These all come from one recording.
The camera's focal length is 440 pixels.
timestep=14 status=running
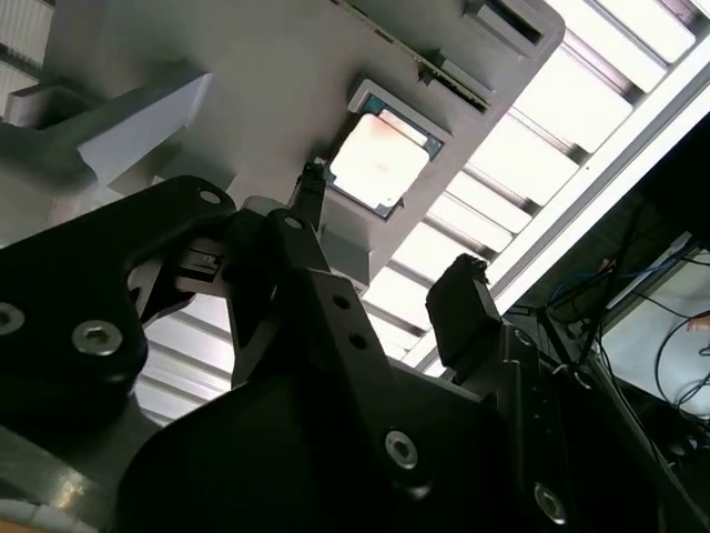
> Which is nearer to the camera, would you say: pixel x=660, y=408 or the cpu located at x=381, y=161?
the cpu located at x=381, y=161
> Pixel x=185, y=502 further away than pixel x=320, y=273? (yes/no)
no
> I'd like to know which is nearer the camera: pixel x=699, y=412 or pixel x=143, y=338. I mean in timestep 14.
pixel x=143, y=338
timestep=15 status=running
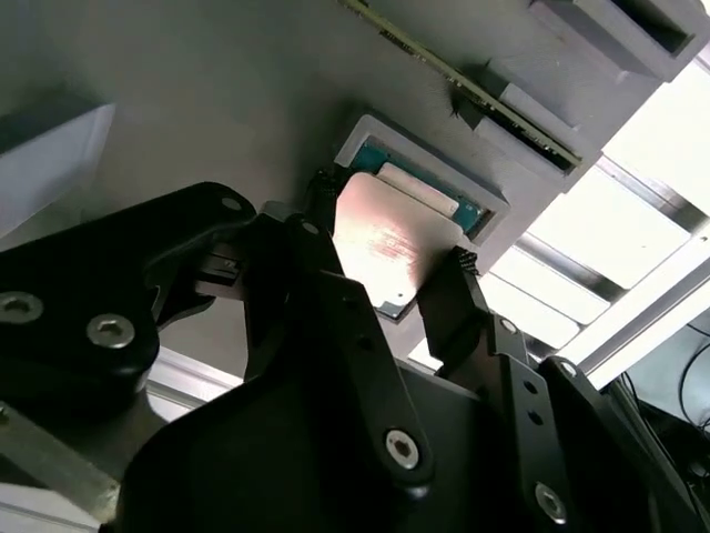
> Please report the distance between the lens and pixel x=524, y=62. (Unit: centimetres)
approx. 12.9 centimeters
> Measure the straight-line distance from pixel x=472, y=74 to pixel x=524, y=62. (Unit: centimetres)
approx. 1.5 centimeters
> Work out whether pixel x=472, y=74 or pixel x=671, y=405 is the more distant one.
pixel x=671, y=405
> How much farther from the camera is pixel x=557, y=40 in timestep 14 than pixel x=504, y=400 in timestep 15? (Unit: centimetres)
12.7 centimeters
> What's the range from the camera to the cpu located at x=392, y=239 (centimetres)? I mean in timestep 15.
approx. 14.3 centimeters
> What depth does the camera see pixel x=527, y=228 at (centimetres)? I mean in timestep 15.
approx. 16.0 centimeters
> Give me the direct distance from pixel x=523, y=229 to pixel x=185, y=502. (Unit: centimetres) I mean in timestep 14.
approx. 26.9 centimeters
